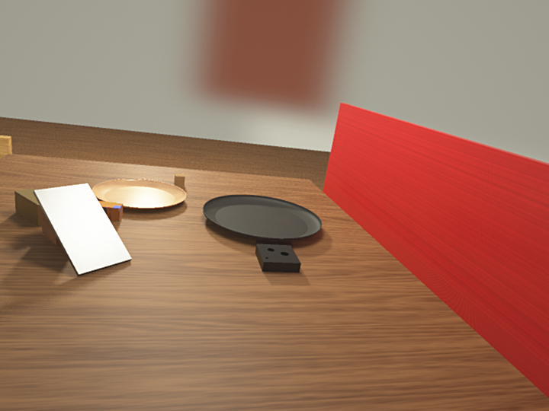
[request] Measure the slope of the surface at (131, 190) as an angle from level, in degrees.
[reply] 0
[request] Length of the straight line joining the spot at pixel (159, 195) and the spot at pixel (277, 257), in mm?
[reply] 414
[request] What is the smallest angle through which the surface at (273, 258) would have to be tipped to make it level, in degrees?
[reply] 1
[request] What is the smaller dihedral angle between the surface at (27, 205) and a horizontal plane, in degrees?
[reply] 90
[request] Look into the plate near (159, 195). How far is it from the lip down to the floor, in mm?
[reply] 13
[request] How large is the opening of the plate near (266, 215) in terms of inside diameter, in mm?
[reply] 276
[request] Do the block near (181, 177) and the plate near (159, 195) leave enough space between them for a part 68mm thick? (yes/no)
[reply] no
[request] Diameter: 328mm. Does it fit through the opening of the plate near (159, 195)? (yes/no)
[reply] no
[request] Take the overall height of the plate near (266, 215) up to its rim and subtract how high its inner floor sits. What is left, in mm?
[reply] 17
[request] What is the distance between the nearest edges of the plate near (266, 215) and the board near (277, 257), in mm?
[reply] 26
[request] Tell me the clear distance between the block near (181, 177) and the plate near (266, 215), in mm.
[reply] 153
